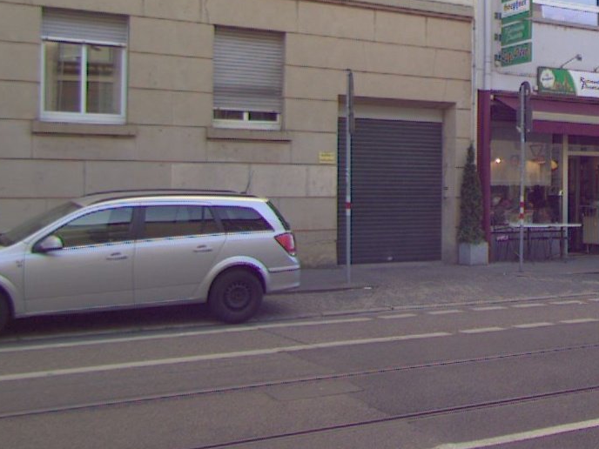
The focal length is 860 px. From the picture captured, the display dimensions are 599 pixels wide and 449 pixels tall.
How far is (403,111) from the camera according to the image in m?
16.2

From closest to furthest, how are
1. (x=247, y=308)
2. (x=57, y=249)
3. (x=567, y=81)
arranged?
(x=57, y=249) < (x=247, y=308) < (x=567, y=81)

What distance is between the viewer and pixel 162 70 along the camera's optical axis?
14.3 metres

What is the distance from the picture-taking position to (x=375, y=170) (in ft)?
52.5

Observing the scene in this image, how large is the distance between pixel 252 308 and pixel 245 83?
4.99m

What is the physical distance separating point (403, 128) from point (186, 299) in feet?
19.8

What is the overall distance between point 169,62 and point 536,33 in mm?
7234

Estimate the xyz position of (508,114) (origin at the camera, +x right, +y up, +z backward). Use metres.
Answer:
(4.18, 2.15, -17.00)

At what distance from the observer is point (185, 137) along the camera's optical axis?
14.5 m

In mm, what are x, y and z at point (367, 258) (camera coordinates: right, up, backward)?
(1262, -610, -15874)

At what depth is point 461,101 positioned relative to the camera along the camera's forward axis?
16.2m

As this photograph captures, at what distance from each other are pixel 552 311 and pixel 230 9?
765 centimetres

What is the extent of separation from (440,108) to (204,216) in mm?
6970

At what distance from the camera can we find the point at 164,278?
10555 millimetres

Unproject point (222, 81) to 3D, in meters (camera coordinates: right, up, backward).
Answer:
(-1.22, 2.30, -14.84)

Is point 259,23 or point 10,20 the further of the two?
point 259,23

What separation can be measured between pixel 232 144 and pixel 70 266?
505cm

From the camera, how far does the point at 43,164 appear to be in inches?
545

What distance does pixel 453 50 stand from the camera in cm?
1604

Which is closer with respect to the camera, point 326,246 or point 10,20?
point 10,20

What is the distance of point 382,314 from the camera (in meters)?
10.4

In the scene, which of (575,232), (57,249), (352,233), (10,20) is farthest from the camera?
(575,232)

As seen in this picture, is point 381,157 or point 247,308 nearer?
point 247,308
